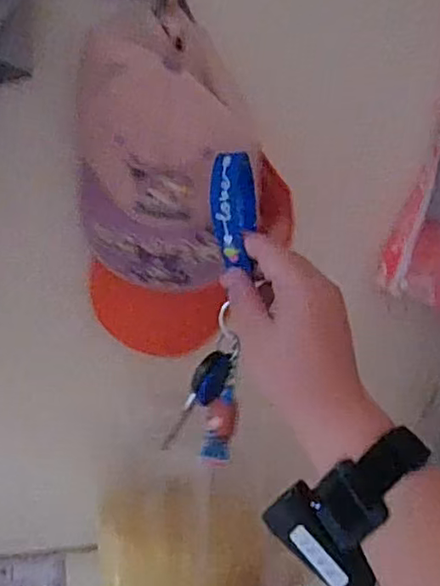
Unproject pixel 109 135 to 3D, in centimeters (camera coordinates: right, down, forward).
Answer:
(-8.3, -11.9, 45.1)

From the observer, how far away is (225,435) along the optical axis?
412mm

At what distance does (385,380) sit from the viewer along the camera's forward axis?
2.126 ft

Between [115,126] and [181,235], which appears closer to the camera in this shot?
[115,126]

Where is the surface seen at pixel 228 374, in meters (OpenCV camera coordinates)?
(0.006, 0.055, 0.417)

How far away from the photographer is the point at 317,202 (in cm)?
61.7

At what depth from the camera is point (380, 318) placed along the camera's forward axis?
0.64 metres

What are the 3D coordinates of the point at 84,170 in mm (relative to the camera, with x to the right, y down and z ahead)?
(-112, -102, 498)

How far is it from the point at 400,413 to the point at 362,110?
1.027 ft

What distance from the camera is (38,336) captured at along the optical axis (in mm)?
599

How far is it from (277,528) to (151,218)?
0.25 metres

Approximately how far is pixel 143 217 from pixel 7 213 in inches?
6.03

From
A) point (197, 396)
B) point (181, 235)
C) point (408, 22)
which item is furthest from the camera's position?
point (408, 22)

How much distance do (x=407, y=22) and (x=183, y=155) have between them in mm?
282

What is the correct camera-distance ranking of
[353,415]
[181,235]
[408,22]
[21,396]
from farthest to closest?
[21,396] → [408,22] → [181,235] → [353,415]

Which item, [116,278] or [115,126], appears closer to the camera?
[115,126]

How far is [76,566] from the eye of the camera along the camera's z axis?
2.224 ft

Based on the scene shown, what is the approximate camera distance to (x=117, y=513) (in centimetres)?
59.7

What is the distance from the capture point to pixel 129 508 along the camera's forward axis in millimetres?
596

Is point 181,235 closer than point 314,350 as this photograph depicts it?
No

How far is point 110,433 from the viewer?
60.3 cm

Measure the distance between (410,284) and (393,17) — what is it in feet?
0.86

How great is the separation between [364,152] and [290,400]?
330 mm
